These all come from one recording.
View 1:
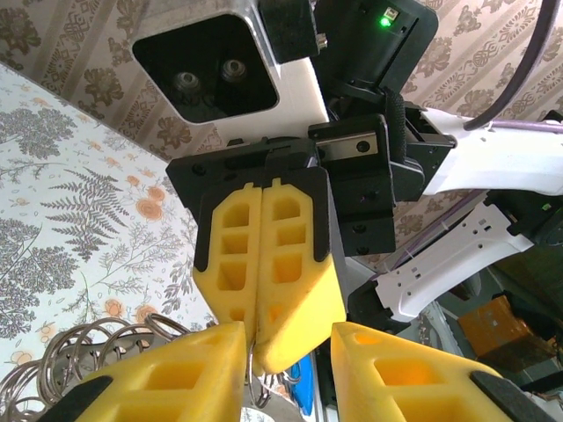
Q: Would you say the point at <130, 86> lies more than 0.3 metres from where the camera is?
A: yes
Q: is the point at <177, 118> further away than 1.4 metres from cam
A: no
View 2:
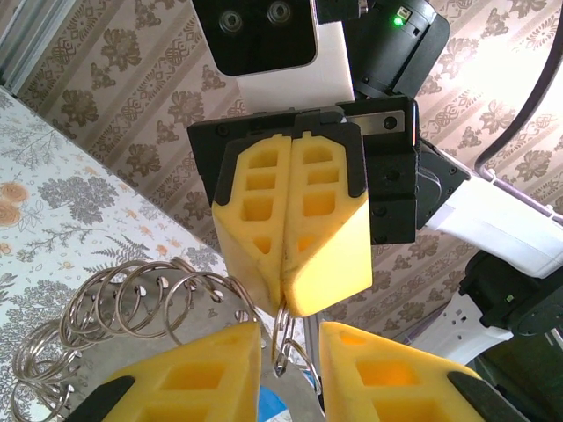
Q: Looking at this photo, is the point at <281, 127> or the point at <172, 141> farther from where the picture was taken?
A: point at <172, 141>
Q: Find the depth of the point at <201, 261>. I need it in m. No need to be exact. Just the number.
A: 0.62
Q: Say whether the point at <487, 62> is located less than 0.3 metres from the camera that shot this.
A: no
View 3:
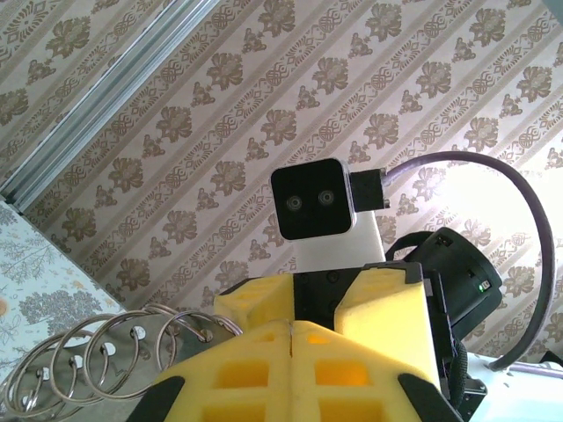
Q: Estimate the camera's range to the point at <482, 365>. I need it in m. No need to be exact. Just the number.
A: 0.31
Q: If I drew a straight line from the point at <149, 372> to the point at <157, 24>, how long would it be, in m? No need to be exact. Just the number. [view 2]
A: 0.63
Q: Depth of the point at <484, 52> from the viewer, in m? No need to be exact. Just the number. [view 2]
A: 0.59
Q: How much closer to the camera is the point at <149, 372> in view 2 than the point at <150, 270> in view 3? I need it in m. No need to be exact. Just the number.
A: 0.61
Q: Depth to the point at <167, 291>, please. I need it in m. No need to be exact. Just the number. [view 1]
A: 0.44
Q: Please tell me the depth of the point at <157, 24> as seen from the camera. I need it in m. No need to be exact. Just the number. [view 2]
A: 0.56
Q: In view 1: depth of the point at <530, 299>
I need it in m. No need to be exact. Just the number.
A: 3.52
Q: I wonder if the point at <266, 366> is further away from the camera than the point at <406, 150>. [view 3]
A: no
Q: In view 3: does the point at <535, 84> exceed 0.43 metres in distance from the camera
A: yes
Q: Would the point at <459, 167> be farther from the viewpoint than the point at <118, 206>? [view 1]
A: no
